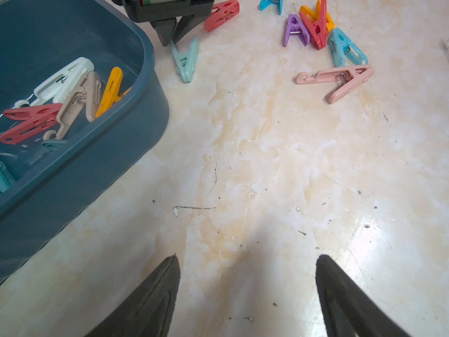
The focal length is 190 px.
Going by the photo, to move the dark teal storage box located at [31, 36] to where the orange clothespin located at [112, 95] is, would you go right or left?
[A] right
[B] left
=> A
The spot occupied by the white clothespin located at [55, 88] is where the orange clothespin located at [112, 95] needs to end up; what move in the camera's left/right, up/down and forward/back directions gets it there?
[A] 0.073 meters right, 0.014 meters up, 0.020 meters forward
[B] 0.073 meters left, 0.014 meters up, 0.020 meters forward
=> B
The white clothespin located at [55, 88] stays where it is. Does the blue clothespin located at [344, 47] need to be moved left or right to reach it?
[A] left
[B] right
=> A
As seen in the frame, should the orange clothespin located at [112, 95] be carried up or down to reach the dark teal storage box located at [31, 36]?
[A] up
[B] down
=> A
